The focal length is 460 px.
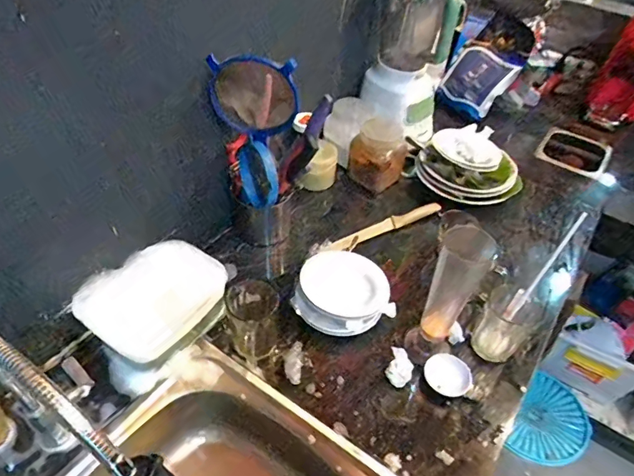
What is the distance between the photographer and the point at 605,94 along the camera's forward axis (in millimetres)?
1347

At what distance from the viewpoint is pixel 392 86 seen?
1048 millimetres

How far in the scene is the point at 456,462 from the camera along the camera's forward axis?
61.9 centimetres

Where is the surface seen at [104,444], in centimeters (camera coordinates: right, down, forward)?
(-16.7, 16.2, 35.0)

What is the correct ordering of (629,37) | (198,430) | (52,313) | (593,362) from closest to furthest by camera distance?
(52,313), (198,430), (629,37), (593,362)

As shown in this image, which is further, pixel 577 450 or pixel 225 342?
pixel 577 450

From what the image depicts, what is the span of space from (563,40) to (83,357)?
59.59 inches

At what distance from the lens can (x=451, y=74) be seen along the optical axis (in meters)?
1.25

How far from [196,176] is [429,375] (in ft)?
1.66

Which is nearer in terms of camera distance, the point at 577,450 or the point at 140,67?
the point at 140,67

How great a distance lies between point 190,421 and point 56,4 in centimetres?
62.3

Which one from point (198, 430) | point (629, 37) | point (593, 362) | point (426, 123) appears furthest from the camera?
point (593, 362)

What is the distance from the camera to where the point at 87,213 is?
0.68 meters

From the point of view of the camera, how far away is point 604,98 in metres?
1.37

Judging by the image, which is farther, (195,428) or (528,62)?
(528,62)

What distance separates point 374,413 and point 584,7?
1.28 metres

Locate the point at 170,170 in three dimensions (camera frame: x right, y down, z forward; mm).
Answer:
(-244, -112, 773)

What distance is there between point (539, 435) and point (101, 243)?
1251 mm

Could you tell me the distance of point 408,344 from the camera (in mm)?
737

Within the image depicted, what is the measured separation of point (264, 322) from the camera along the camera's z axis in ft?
2.31

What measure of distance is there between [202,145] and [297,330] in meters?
0.35

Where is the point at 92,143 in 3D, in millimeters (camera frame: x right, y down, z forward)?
(-330, -137, 683)

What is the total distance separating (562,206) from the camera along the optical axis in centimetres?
102.4
